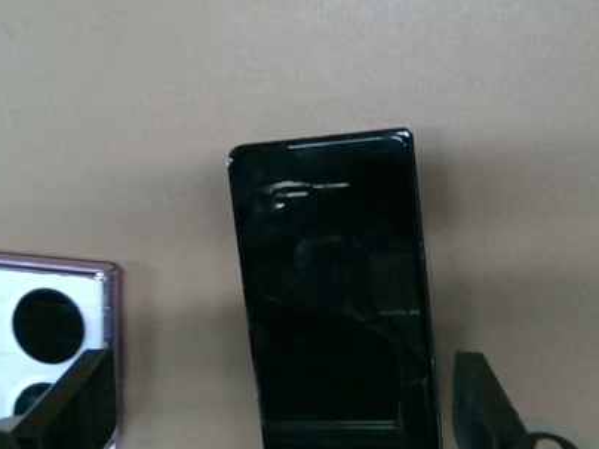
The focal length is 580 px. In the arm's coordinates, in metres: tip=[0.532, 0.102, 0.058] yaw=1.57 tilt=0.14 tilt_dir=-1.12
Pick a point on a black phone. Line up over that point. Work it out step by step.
Black phone: pixel (328, 228)
Going straight down, the gripper lands at: (311, 291)
Offset right in the image ≈ 0.007 m
Offset up in the image ≈ 0.024 m
Image right, in the arm's axes = (cos(yaw), sin(yaw)) = (cos(1.57), sin(1.57)) = (0.001, 1.000)
Image up, in the arm's axes = (-sin(yaw), cos(yaw)) = (-1.000, 0.001)
Move = offset right × image right + offset up × image up = 0.007 × (0.001, 1.000) + 0.024 × (-1.000, 0.001) = (-0.024, 0.007) m
New position = tip + move = (0.532, 0.102) + (-0.024, 0.007) = (0.508, 0.109) m
Distance to move = √((-0.024)² + 0.007²) = 0.025 m
Lined up before the move (within 0.02 m)? 0.025 ≥ 0.02, so no
